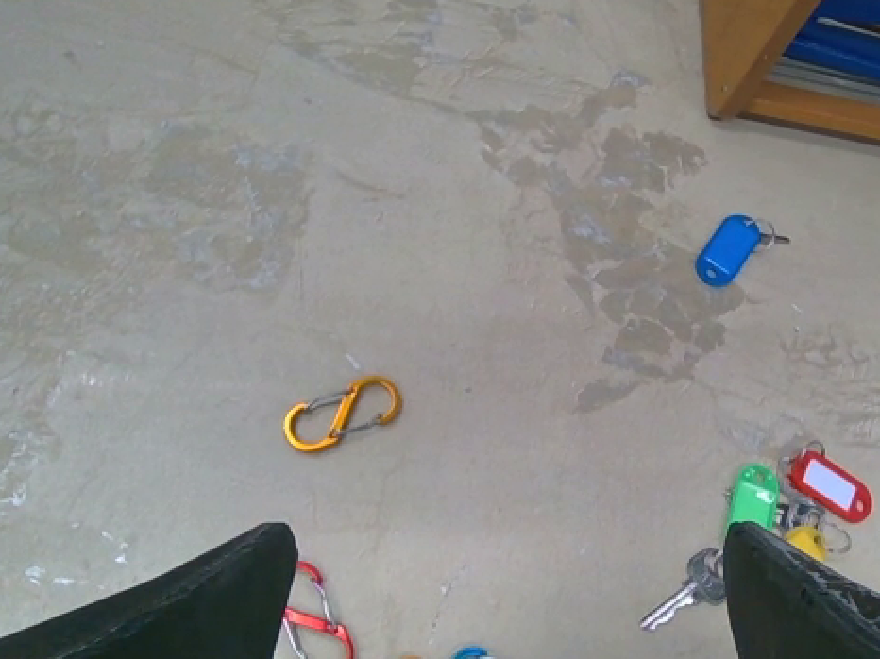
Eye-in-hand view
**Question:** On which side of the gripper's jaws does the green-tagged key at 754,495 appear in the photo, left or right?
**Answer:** right

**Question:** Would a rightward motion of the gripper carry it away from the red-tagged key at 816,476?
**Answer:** no

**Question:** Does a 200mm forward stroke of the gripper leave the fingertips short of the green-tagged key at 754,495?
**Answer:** no

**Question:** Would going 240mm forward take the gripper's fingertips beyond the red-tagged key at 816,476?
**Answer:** yes

